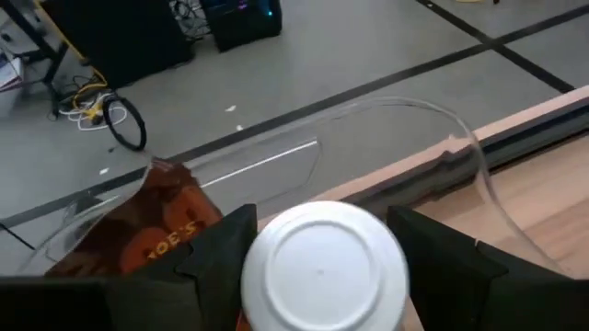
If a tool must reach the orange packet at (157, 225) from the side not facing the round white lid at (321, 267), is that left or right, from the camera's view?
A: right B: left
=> B
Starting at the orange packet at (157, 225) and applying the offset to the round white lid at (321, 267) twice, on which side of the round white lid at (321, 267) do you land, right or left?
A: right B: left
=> A
